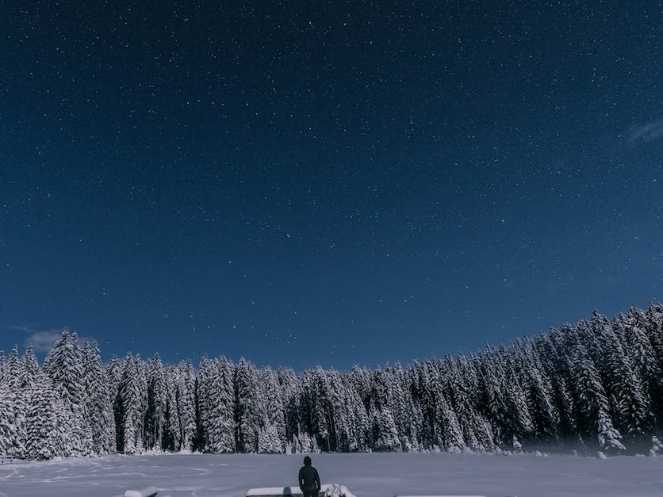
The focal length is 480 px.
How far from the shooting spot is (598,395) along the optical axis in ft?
181

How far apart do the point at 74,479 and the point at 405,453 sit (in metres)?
55.4

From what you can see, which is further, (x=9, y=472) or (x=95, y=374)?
(x=95, y=374)

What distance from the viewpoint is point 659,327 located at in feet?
198

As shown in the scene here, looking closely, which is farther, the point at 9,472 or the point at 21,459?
the point at 21,459

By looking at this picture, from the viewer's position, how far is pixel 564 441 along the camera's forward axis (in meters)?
73.0

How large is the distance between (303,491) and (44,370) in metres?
64.4

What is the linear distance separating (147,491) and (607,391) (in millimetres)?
62054

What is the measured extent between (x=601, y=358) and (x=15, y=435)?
73.1m

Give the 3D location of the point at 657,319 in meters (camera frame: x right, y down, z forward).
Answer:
(44.62, 9.70, 64.63)

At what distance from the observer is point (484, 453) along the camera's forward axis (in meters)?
71.0

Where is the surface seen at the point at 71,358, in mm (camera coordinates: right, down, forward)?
(-33693, 14299, 64066)

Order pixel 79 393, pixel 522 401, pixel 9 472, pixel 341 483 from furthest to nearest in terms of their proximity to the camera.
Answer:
pixel 522 401
pixel 79 393
pixel 9 472
pixel 341 483

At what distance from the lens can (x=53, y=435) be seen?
53.3 m

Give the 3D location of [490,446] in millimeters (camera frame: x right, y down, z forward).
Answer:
(25248, 31255, 75549)

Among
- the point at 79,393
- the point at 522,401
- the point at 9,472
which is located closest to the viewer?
the point at 9,472

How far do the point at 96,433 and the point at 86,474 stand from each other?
40.4 m

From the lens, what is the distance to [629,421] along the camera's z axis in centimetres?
5267

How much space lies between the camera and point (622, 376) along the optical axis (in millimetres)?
53577

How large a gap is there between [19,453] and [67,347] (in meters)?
15.9

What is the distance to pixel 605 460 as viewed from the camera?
40.9m

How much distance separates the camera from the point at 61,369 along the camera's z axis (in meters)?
62.9

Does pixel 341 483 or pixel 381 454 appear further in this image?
pixel 381 454
